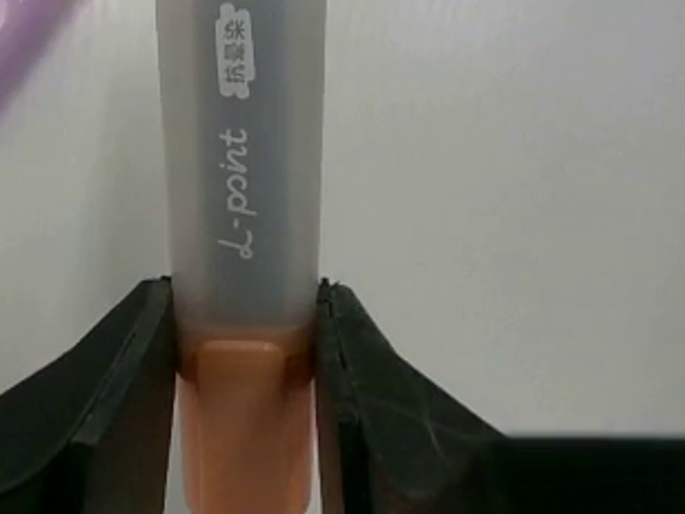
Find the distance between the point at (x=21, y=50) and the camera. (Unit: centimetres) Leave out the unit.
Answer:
22.0
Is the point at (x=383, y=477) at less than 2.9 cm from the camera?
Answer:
nope
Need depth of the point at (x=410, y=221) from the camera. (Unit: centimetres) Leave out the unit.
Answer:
26.5
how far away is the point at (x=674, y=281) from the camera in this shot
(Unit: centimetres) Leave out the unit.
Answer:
29.7
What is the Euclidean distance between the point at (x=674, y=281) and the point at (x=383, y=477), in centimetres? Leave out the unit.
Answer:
25.0
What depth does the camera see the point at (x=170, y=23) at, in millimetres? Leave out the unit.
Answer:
108
